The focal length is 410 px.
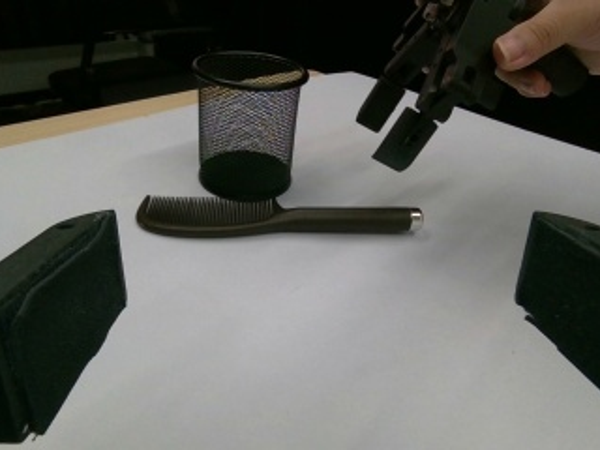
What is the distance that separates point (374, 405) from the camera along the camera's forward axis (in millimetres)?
207

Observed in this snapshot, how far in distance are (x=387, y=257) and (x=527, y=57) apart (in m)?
0.155

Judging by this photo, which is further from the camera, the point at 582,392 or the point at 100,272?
the point at 582,392

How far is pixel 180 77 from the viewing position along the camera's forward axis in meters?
1.232

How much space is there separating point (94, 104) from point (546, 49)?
41.05 inches

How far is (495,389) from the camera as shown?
0.224m

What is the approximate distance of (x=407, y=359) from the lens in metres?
0.233

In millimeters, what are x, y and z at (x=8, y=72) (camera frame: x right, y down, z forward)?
(-1019, -534, 1395)

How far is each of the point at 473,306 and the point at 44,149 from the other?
391mm

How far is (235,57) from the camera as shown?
0.345 meters

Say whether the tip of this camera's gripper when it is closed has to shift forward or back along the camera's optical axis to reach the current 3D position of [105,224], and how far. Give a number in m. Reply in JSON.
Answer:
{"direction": "back", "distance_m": 0.031}

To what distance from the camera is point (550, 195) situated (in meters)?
0.417

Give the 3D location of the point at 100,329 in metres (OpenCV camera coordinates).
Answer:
(-0.039, 0.021, 0.080)

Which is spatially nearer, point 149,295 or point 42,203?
point 149,295

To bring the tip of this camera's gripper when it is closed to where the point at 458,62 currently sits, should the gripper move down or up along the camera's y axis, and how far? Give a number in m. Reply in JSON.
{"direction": "up", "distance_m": 0.093}

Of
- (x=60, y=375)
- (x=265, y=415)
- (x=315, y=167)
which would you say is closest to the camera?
(x=60, y=375)

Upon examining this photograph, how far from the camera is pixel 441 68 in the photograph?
242mm

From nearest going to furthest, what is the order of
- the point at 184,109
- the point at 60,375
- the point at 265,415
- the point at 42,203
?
the point at 60,375 < the point at 265,415 < the point at 42,203 < the point at 184,109

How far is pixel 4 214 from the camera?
29.3cm

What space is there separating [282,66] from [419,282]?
210mm

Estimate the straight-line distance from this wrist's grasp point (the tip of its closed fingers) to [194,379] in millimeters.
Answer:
137

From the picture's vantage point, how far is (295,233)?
316 mm

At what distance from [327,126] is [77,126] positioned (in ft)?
0.959

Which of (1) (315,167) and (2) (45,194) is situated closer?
(2) (45,194)

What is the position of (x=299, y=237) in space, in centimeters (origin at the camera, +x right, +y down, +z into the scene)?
(-0.1, 0.9, 31.3)

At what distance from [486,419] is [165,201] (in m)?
0.261

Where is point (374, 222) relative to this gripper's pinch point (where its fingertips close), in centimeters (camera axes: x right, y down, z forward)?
(4.9, -0.4, 20.3)
